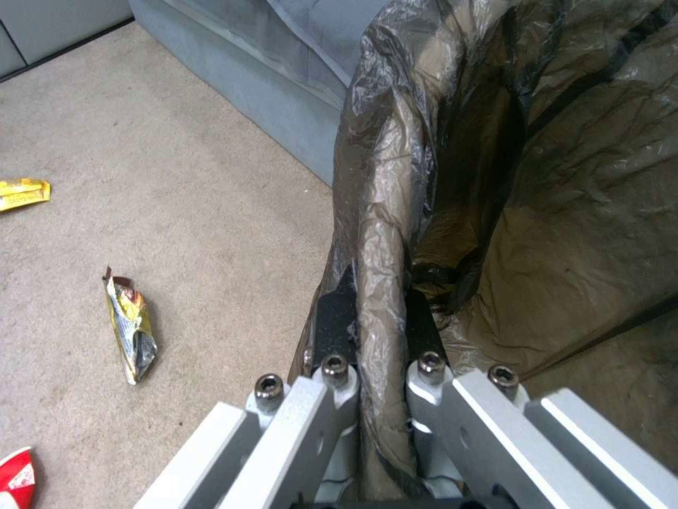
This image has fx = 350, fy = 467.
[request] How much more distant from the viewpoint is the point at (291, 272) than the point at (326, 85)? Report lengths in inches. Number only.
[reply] 4.1
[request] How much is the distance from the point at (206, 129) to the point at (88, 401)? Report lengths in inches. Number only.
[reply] 22.2
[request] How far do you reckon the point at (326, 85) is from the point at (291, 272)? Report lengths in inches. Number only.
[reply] 10.2
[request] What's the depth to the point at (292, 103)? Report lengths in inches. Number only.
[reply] 27.3
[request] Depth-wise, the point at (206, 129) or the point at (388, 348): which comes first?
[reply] point at (388, 348)
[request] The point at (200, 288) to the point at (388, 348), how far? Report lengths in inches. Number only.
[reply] 24.2
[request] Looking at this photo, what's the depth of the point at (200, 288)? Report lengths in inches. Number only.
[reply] 25.5
